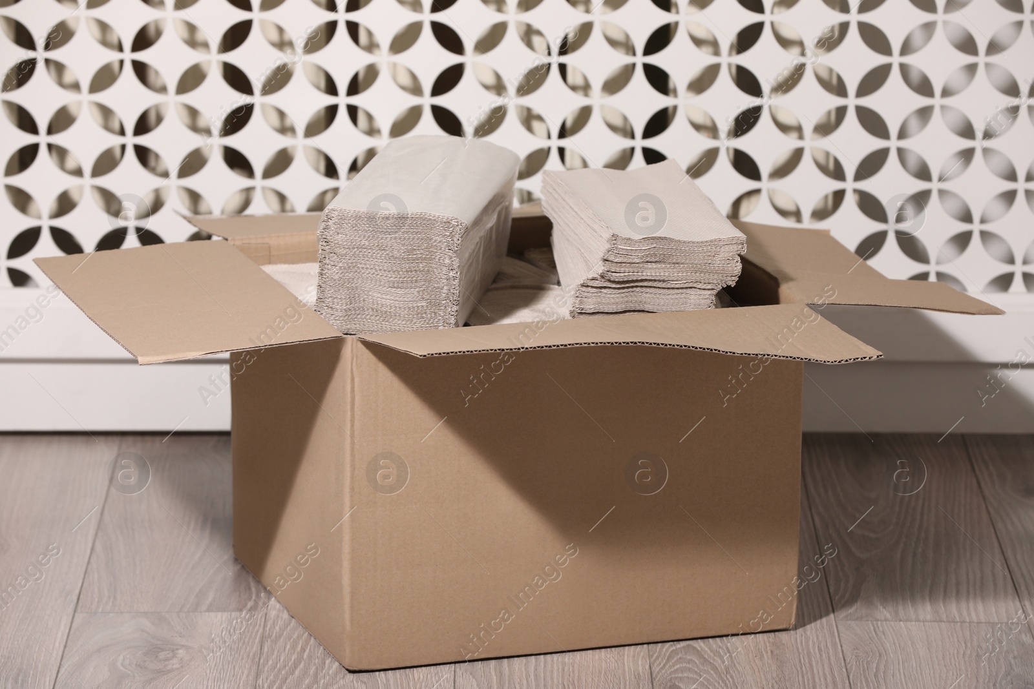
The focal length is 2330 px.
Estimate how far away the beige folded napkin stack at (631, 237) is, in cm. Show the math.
Edge pixels: (552, 237), (746, 238)
Actual size: about 15.0 cm
Size in the image = sqrt((746 - 552)^2 + (238 - 237)^2) = 194 px
Depth = focal length * actual size / size in the image = 2330 * 15.0 / 194 = 180.2 cm
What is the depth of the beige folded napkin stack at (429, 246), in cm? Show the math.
Edge pixels: (317, 235), (509, 235)
Actual size: about 14.7 cm
Size in the image = 509 - 317 = 192 px
Depth = focal length * actual size / size in the image = 2330 * 14.7 / 192 = 178.4 cm
